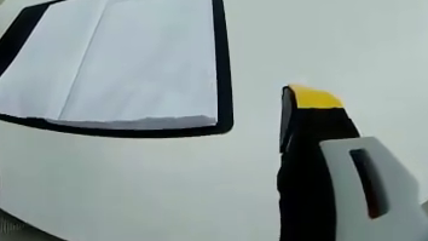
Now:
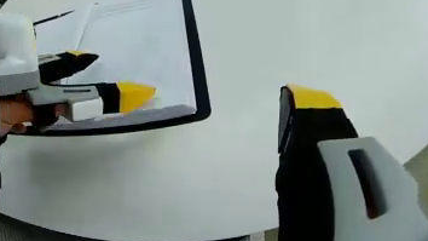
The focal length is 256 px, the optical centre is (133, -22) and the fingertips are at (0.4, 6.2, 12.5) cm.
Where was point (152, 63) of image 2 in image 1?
[174, 58]
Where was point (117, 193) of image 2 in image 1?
[124, 203]
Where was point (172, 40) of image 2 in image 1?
[197, 31]
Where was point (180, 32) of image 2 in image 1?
[207, 22]
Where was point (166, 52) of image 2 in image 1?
[190, 47]
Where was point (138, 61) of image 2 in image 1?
[158, 54]
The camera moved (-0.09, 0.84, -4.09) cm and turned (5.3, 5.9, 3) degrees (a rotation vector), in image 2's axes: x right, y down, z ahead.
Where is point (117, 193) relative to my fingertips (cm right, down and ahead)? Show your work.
Same point in image 1: (124, 203)
Lens distortion: too large to triangulate
Depth ≈ 18.9 cm
Right of the camera ≈ -1.6 cm
Down from the camera ≈ 21.5 cm
Offset = (right, down, depth) - fingertips = (-1.6, 21.5, 18.9) - (0.4, 6.2, 12.5) = (-2.0, 15.3, 6.4) cm
Is that point where the fingertips would close? no
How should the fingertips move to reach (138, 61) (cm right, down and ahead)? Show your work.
Same point in image 1: (158, 54)
Lens distortion: small
With the camera's turn undone = (158, 54) rotated by (-5.3, -5.9, -3) degrees = (137, 79)
Disparity in y = 79 - 61 = 18 px
Pixels from centre = 79 - (-22) = 101 px
Depth = (focal length × move down - pixels from centre × move ahead) / disparity = (256 × 0.84 - 101 × (-4.09)) / 18 = (215.04 - (-413.09)) / 18 = 628.13 / 18 = 34.9 cm
Right of the camera ≈ 0.7 cm
Down from the camera ≈ 11.6 cm
Offset = (right, down, depth) - fingertips = (0.7, 11.6, 34.9) - (0.4, 6.2, 12.5) = (0.3, 5.4, 22.4) cm
Is that point where the fingertips would close? no
